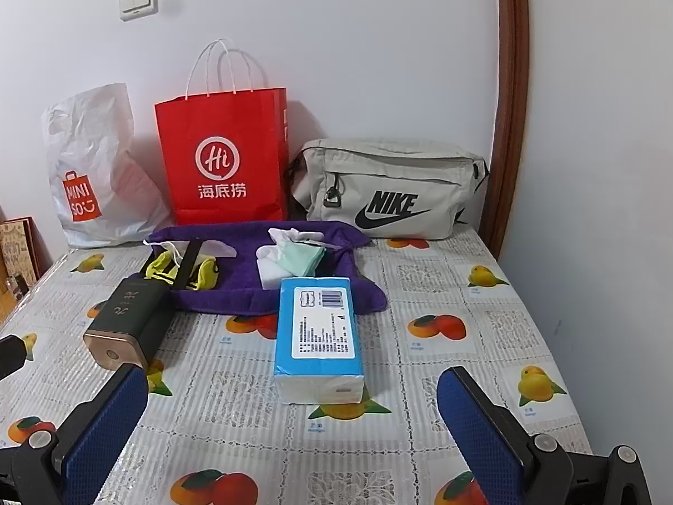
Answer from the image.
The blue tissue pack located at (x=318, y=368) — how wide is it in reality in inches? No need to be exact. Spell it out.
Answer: three inches
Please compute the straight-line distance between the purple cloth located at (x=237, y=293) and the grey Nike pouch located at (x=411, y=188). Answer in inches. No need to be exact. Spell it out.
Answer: fourteen inches
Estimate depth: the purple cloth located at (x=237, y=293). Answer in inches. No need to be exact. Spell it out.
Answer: eighteen inches
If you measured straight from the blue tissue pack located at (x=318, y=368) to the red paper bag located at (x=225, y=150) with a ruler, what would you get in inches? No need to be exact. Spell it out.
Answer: seventeen inches
